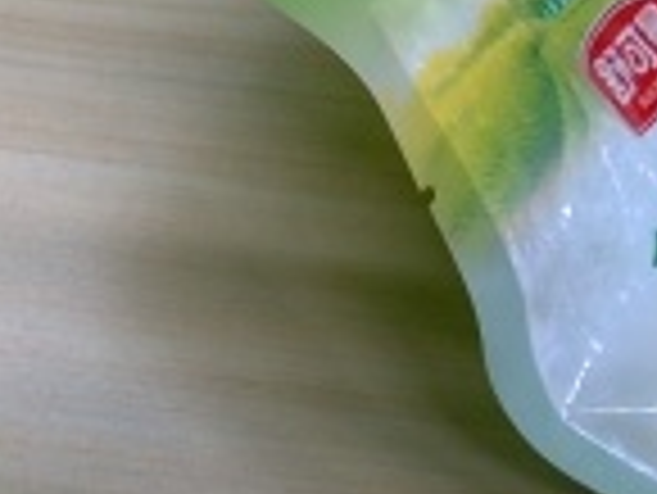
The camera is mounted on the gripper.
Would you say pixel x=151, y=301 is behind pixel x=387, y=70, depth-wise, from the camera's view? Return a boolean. true
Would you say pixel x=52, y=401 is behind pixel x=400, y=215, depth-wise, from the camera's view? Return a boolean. false
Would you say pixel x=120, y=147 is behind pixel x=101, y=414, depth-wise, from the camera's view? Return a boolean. true
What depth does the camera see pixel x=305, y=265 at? around 17.0 centimetres
